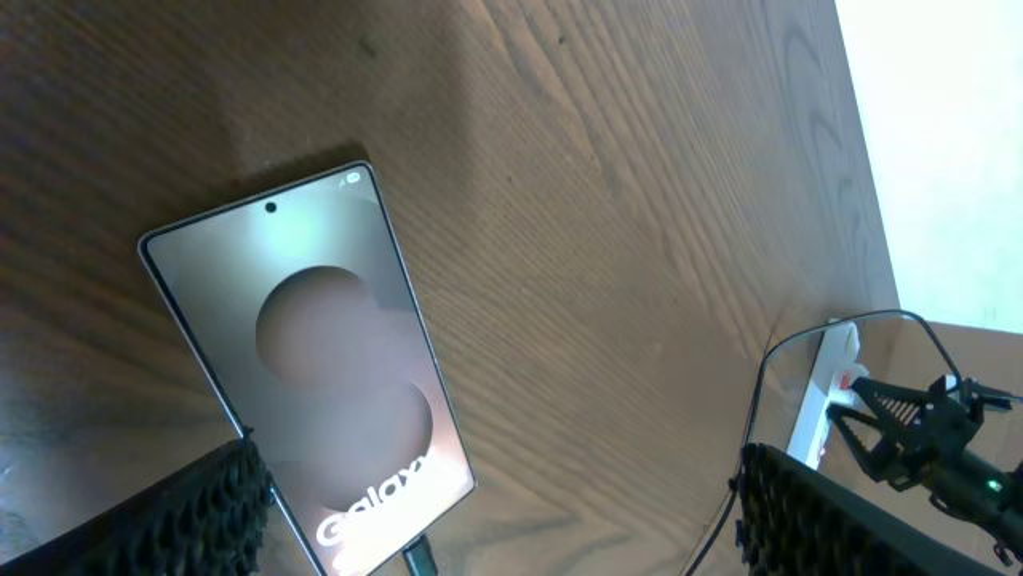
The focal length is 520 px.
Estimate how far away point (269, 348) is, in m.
0.173
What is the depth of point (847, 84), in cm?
57.1
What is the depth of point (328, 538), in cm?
20.1
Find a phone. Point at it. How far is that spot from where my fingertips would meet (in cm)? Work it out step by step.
Where the fingertips would meet: pixel (510, 472), depth ≈ 9.5 cm
Phone: pixel (278, 271), depth ≈ 17.1 cm
Forward = object depth - fingertip depth = 17.1 - 9.5 = 7.6 cm
Right of the fingertips ≈ -7.7 cm
Down from the fingertips ≈ -4.0 cm
Straight-line distance = √(forward² + right² + down²) = √(7.6² + (-7.7)² + (-4.0)²) = 11.5 cm
